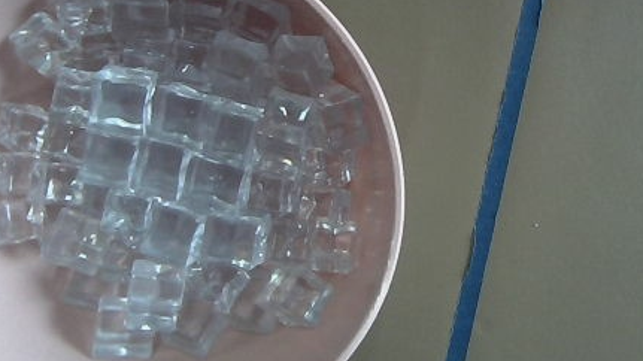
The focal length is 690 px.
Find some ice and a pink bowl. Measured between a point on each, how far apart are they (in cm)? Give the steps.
Ice: pixel (20, 124), depth ≈ 30.6 cm
Pink bowl: pixel (15, 343), depth ≈ 29.0 cm
Gap across the image ≈ 9.2 cm
Depth gap = 30.6 - 29.0 = 1.6 cm
Distance = √(gap across the image² + depth gap²) = √(9.2² + 1.6²) = 9.3 cm
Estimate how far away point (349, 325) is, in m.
0.270
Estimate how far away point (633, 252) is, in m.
0.354
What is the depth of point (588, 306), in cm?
35.8
